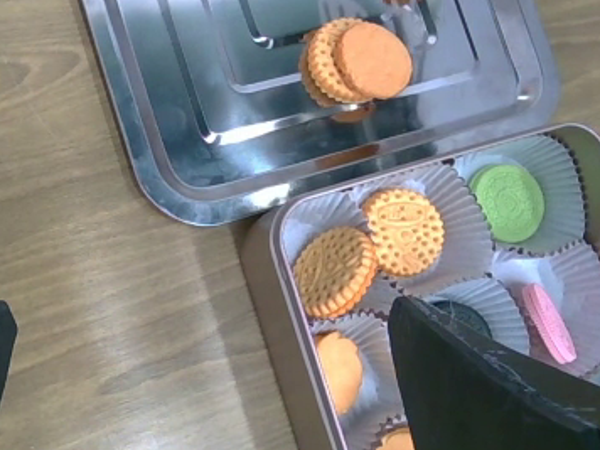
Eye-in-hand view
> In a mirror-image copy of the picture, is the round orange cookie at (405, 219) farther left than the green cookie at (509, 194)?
no
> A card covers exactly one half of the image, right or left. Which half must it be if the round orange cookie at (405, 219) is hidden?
right
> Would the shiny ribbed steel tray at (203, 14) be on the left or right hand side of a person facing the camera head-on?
right
